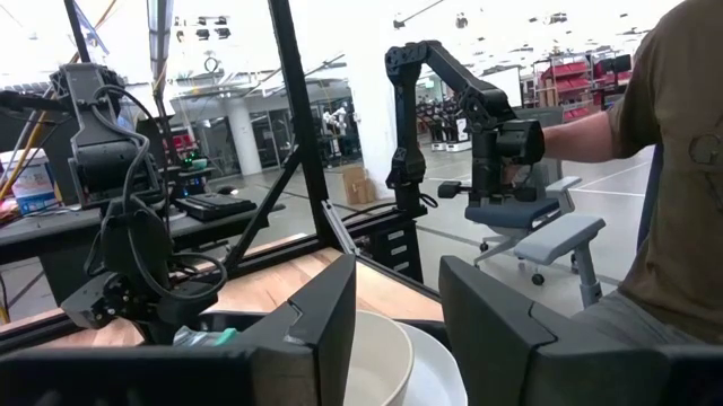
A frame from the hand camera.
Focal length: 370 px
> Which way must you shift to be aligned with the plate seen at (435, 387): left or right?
right
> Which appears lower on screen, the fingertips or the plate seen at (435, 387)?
the plate seen at (435, 387)
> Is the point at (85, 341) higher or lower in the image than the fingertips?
lower
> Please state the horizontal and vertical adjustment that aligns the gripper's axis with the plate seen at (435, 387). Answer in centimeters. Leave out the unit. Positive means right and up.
[5.7, -22.6]
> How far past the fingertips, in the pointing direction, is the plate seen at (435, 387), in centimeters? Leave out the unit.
17.1
